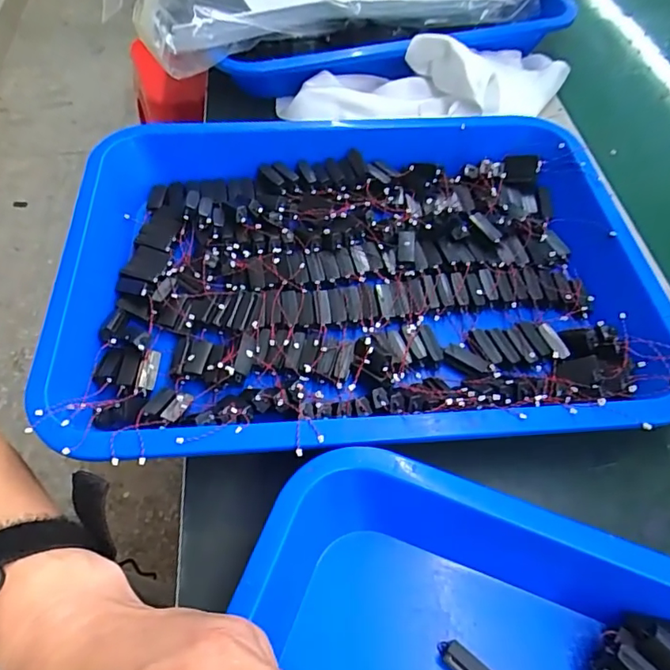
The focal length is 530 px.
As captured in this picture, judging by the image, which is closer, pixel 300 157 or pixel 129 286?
pixel 129 286

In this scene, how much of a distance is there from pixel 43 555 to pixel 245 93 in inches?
17.21

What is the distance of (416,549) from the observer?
0.901 feet

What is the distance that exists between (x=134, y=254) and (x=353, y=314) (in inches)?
6.41

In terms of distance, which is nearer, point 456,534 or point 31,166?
point 456,534

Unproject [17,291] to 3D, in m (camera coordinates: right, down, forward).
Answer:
(-0.754, -0.103, 1.227)

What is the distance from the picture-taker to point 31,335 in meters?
1.17

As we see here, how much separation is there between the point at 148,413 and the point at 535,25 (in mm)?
508

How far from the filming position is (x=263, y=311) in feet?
1.12

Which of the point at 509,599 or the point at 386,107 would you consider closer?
the point at 509,599

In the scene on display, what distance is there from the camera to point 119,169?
0.38m

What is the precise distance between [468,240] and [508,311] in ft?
0.21

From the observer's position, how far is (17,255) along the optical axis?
1277 millimetres

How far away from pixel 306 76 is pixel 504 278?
0.26 meters

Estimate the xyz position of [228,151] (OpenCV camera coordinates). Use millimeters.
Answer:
(-83, -143, 408)

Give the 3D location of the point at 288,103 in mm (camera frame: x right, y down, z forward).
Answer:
(-44, -220, 499)

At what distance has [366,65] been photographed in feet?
1.59

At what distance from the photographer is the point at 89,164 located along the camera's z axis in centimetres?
37.2

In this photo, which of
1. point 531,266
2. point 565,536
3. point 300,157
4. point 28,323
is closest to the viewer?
point 565,536

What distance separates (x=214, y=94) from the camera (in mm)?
517

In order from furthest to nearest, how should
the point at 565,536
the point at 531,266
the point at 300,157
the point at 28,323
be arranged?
the point at 28,323 > the point at 300,157 > the point at 531,266 > the point at 565,536

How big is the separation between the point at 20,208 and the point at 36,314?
0.35 meters

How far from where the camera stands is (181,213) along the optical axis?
387 mm
